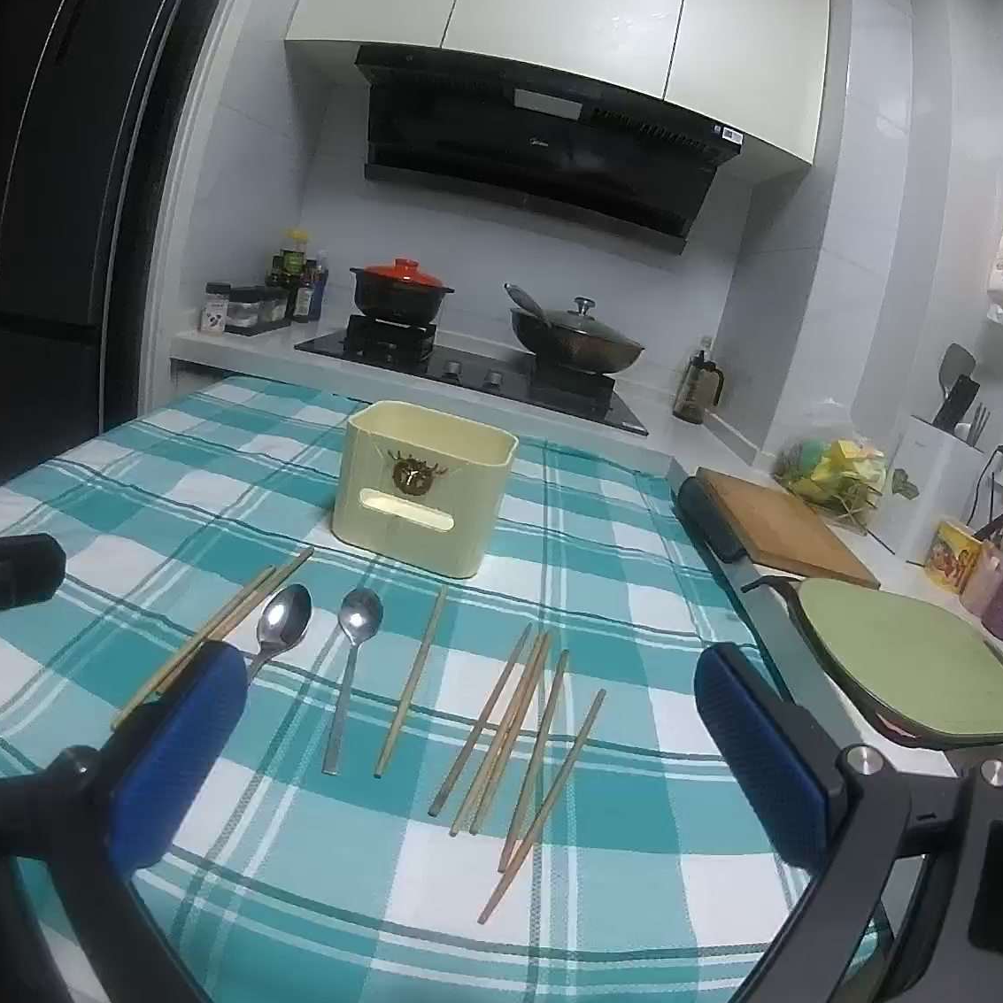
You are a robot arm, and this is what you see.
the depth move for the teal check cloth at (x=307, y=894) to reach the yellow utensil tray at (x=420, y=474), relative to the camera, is farther
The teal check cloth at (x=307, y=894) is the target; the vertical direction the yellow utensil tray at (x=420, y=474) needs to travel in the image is down.
